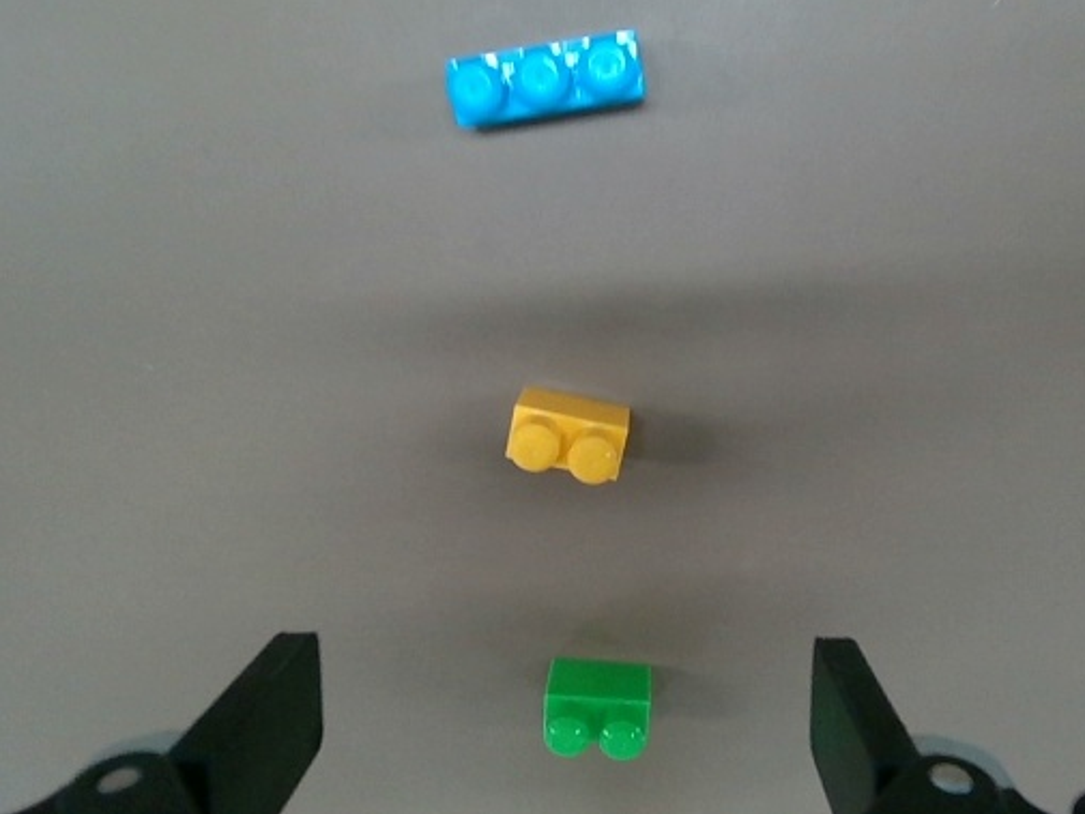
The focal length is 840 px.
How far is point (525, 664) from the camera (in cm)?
52.9
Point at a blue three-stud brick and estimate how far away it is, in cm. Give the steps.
Location: (585, 74)
Edge pixels: (450, 96), (641, 65)
Size in the image = sqrt((641 - 450)^2 + (96 - 65)^2) = 193 px
Actual size: about 9.3 cm
Distance = focal length * actual size / size in the image = 840 * 9.3 / 193 = 40.5 cm
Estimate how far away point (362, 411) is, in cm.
48.9
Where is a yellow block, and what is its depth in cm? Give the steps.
Location: (561, 432)
Edge pixels: (512, 424), (624, 448)
Size in the image = sqrt((624 - 512)^2 + (448 - 424)^2) = 115 px
Actual size: about 6.1 cm
Distance = focal length * actual size / size in the image = 840 * 6.1 / 115 = 44.6 cm
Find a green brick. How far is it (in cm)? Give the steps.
Location: (596, 696)
Edge pixels: (544, 704), (649, 713)
Size in the image = sqrt((649 - 544)^2 + (713 - 704)^2) = 105 px
Actual size: about 6.2 cm
Distance = focal length * actual size / size in the image = 840 * 6.2 / 105 = 49.6 cm
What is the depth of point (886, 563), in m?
0.507
